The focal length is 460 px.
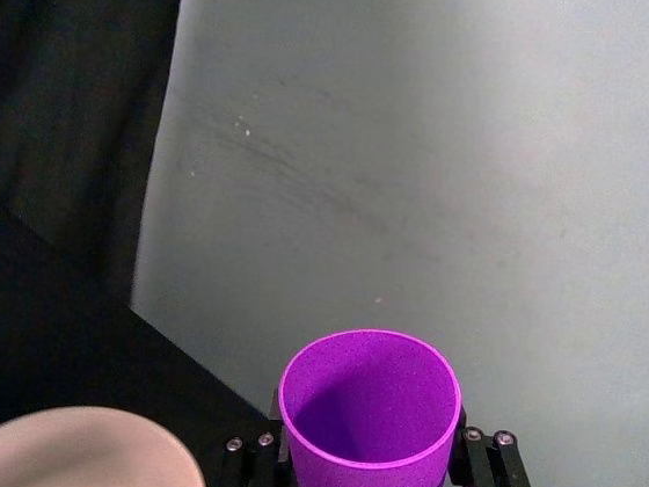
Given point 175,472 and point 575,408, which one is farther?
point 575,408

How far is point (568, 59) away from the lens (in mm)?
544

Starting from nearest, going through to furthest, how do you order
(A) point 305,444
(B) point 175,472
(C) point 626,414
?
(A) point 305,444 < (B) point 175,472 < (C) point 626,414

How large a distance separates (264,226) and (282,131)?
16.1cm

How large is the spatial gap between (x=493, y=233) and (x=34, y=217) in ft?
2.473

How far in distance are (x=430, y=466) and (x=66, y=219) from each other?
0.848 metres

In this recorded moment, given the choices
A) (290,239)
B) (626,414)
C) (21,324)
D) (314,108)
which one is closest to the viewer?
(21,324)

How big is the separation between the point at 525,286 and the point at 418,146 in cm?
24.0

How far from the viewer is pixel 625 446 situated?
0.577m

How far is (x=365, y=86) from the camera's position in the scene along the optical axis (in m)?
0.664

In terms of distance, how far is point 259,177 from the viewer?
0.770 meters

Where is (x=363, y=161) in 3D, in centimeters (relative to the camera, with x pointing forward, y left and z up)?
(68.2, -5.8, 12.3)

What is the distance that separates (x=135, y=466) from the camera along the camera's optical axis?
0.298 m

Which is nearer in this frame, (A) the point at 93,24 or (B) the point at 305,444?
(B) the point at 305,444

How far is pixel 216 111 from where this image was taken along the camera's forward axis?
2.605ft

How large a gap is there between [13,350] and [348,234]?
1.469 ft

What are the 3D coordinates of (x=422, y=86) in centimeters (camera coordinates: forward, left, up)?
(62.7, -13.6, 21.9)

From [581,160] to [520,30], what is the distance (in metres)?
0.180

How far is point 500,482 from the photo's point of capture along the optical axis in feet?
0.426

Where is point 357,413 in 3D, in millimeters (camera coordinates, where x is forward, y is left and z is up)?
(161, -12, -60)

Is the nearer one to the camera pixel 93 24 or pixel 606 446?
pixel 606 446

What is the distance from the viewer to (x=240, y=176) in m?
0.788

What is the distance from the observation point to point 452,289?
64.9cm
